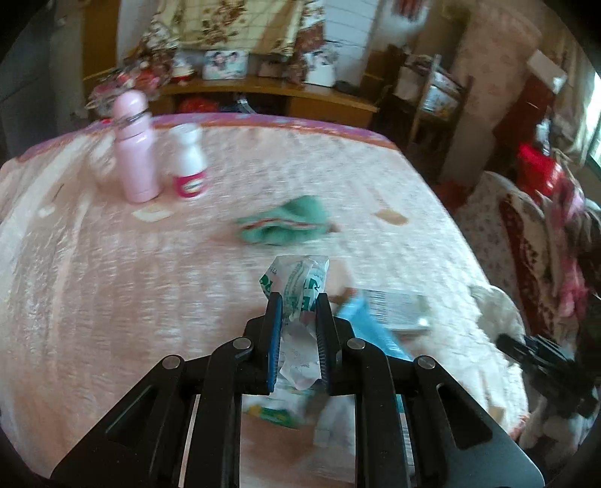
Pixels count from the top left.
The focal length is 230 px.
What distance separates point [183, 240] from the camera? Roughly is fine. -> Along the camera's viewing axis, point [183, 240] is 11 in out.
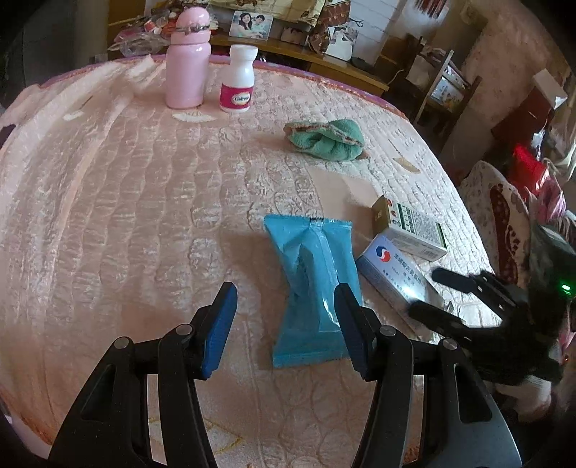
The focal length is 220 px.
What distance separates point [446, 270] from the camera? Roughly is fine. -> Along the camera's viewing axis, point [446, 270] is 7 in out.
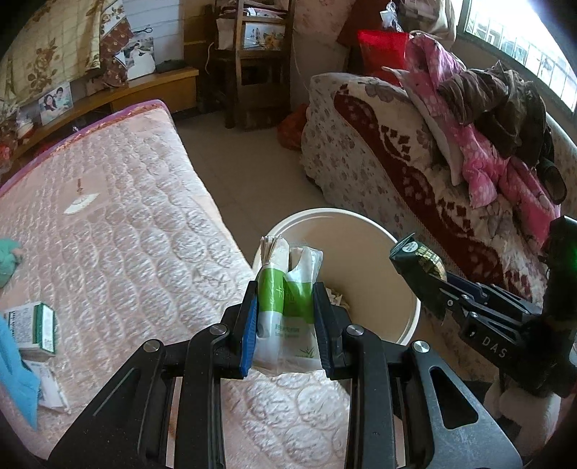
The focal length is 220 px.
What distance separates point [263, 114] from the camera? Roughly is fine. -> Along the camera's viewing axis, point [263, 114] is 47 in out.
